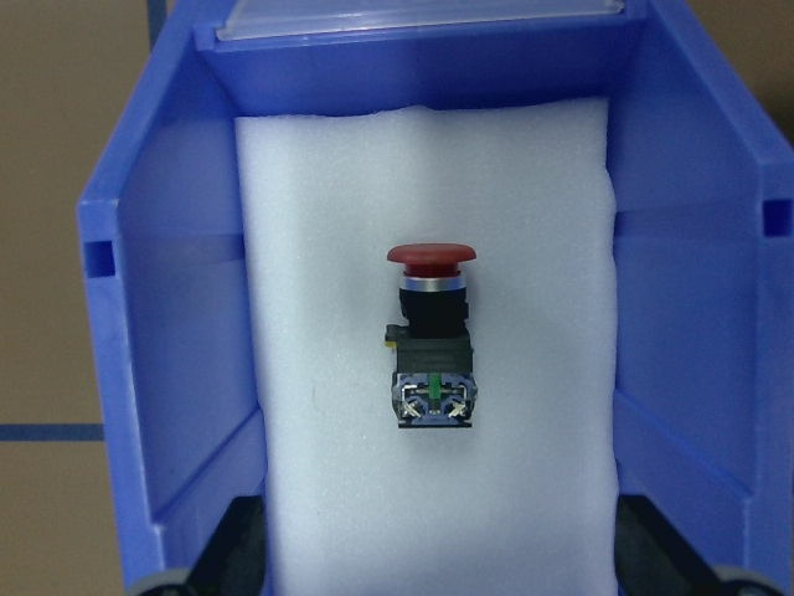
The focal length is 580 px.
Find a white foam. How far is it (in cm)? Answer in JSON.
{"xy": [309, 247], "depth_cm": 27.0}
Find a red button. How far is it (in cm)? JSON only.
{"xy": [431, 361], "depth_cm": 24.4}
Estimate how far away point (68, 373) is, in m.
0.311
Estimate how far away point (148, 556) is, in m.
0.175
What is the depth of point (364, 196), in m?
0.267
